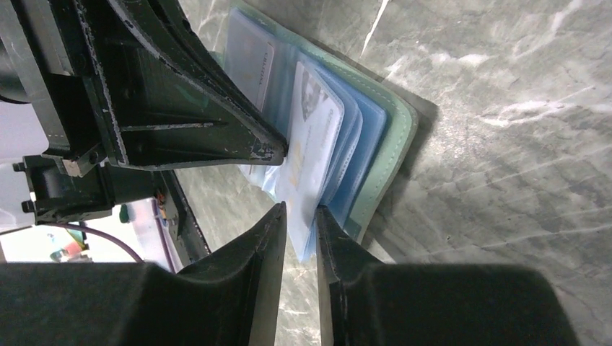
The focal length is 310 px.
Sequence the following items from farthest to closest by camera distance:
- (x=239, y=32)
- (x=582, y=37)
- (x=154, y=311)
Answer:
(x=239, y=32), (x=582, y=37), (x=154, y=311)

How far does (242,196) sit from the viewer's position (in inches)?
10.05

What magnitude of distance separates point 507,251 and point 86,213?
1.415 ft

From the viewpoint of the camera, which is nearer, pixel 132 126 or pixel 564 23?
pixel 564 23

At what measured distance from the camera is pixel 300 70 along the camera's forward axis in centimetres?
15.0

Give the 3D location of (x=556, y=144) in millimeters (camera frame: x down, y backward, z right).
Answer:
(-7, -85, 67)

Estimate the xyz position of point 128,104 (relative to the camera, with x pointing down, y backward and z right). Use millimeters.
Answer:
(-32, -148, -87)

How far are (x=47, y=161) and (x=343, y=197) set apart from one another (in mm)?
380

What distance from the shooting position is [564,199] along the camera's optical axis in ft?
0.28

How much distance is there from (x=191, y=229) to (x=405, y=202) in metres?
0.33

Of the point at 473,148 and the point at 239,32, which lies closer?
the point at 473,148

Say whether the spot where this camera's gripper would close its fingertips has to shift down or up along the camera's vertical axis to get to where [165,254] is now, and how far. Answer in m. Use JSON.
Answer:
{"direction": "down", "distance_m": 0.123}

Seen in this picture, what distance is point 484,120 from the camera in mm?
98

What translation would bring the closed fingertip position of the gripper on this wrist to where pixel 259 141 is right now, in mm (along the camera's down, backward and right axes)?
(-35, -17, -22)

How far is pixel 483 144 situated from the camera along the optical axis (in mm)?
99

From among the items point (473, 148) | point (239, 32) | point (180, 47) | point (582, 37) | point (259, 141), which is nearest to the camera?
point (582, 37)

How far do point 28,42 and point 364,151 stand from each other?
13.2 cm

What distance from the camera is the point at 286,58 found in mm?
160

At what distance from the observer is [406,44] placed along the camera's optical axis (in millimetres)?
114

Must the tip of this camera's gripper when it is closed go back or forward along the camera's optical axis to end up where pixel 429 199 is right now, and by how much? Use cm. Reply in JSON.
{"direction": "back", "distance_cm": 3.0}

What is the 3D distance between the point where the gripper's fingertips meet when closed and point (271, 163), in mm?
38

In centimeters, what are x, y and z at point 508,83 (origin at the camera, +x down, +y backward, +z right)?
(-2.6, -9.1, 5.7)

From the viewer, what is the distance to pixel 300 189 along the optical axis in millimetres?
161

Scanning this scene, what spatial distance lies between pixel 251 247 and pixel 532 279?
0.234ft

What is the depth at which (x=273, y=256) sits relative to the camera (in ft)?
0.34

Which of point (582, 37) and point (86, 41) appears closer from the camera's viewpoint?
point (582, 37)

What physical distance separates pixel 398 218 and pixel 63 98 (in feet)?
0.50
